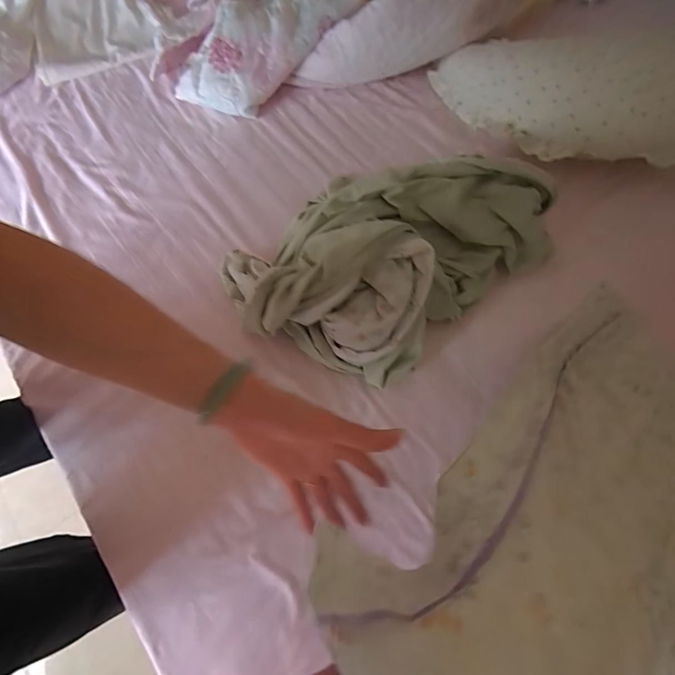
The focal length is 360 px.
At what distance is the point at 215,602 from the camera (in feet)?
1.632

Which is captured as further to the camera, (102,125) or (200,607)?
(102,125)

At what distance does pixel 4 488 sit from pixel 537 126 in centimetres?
147.9

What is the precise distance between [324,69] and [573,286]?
24.23 inches

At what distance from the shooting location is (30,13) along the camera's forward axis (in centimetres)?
76.8

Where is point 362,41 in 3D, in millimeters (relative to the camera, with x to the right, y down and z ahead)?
(44, -519, 640)

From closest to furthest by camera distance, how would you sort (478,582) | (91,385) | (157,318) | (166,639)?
1. (478,582)
2. (157,318)
3. (166,639)
4. (91,385)

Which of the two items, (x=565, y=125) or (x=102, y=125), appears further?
(x=102, y=125)

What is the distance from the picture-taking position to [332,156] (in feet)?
2.360

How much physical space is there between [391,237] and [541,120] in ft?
1.245

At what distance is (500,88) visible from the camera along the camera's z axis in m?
0.633

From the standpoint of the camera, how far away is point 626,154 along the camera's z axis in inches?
24.00

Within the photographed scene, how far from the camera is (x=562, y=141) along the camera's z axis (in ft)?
1.997

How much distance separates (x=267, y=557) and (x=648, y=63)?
912mm

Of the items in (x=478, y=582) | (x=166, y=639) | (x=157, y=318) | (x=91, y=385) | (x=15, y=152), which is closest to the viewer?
(x=478, y=582)

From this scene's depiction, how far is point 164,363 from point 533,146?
0.681 metres

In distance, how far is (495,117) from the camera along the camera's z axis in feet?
2.141

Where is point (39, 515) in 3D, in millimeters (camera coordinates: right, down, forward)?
(-783, 467, 956)

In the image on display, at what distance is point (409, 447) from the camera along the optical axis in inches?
21.54

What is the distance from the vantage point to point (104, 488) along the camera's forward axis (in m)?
0.545

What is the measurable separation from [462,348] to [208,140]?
61.4cm

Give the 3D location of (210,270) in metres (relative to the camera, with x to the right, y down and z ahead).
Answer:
(-0.223, -0.119, 0.641)

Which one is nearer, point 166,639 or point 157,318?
point 157,318
